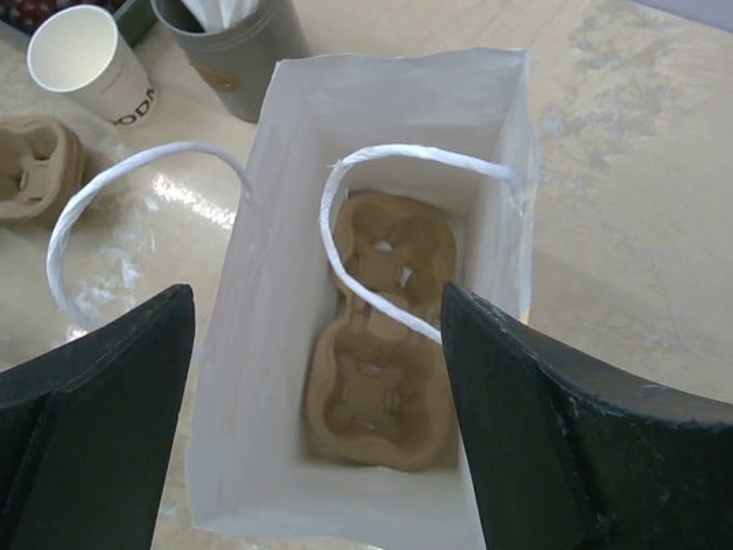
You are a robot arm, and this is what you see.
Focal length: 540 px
how far left or right do the fingers have to go to be in line with the paper bag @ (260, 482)
Roughly is fine. Tell me briefly.
Roughly 3 cm to the left for the paper bag.
